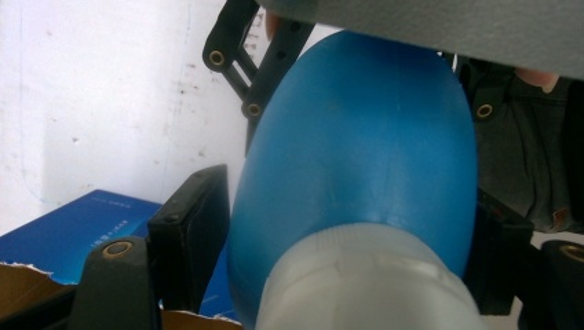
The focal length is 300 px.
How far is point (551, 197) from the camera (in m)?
0.411
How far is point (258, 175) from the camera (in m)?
0.077
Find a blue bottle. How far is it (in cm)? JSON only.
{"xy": [361, 158], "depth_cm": 6.8}
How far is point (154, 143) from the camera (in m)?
0.365
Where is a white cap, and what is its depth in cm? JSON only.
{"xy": [360, 278], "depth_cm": 5.2}
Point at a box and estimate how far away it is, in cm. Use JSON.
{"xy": [46, 249], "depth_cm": 25.6}
